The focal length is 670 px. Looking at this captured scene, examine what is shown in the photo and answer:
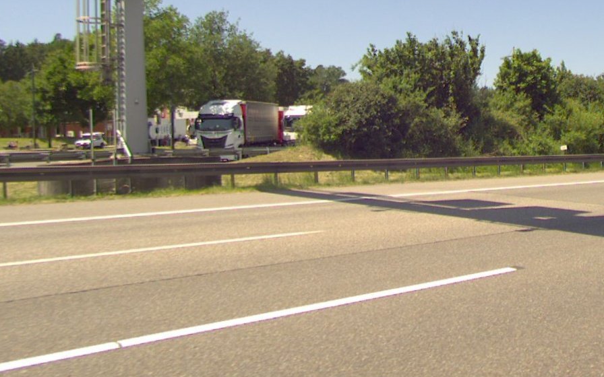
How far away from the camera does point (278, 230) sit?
34.3 ft

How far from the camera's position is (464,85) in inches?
1307

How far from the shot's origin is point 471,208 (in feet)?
42.5

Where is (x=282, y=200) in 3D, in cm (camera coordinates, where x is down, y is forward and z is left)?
(26, 1531, 39)

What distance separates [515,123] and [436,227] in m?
24.9

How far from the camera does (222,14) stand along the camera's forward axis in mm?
55895

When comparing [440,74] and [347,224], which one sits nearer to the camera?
[347,224]

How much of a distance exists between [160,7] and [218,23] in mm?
12421

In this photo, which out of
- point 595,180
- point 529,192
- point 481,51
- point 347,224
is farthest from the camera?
point 481,51

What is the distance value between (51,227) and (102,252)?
297cm

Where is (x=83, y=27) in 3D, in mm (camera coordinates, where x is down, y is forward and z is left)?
(-3923, 17555, 5414)

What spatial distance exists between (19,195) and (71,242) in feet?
30.1

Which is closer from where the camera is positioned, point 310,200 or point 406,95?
point 310,200

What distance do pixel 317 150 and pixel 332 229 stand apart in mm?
17704

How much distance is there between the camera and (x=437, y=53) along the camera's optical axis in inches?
1259

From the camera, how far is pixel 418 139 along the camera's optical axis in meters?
29.4

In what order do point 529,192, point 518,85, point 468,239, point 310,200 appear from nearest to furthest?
1. point 468,239
2. point 310,200
3. point 529,192
4. point 518,85

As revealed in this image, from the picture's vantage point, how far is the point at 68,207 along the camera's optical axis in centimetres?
1448

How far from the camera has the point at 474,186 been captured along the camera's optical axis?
18.7 meters

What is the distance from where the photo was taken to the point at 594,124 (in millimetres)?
33874

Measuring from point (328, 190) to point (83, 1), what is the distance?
771cm

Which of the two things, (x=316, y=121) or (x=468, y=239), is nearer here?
(x=468, y=239)

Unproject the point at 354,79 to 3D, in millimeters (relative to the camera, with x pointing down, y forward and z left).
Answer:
(-4876, 30713, -2456)
